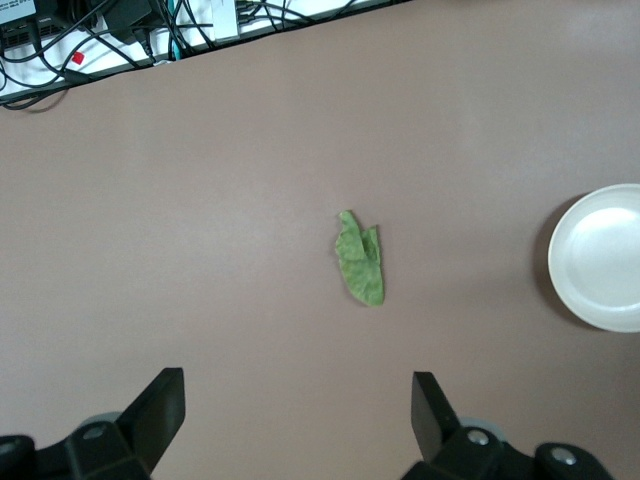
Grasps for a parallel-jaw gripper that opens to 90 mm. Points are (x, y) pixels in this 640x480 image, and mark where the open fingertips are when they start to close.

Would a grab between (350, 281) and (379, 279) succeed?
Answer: No

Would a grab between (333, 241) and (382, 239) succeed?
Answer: Yes

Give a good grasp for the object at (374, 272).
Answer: [[333, 260], [386, 254]]

